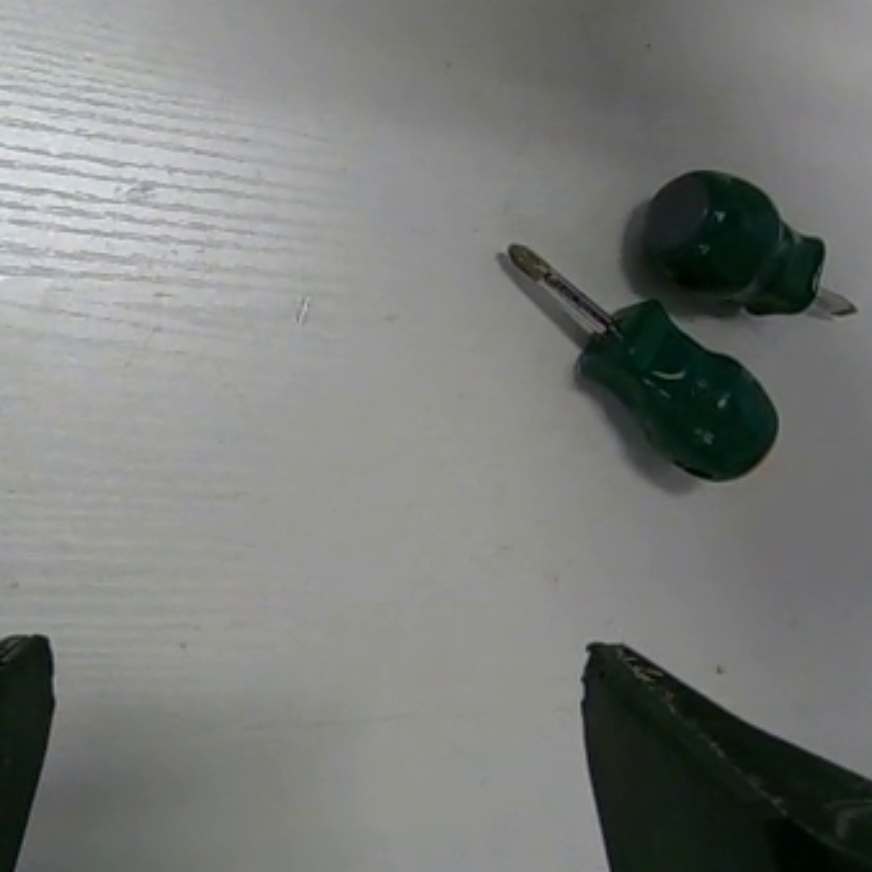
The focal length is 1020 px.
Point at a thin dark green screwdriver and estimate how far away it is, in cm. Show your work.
Location: (697, 403)
Opposite edges: (604, 386), (669, 320)
Size in pixels = √((669 − 604)² + (386 − 320)²) = 93 px
Physical size ≈ 2.5 cm
Distance = focal length × physical size / size in pixels = 1020 × 2.5 / 93 = 27.4 cm
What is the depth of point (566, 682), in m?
0.313
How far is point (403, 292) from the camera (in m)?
0.273
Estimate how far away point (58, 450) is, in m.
0.238
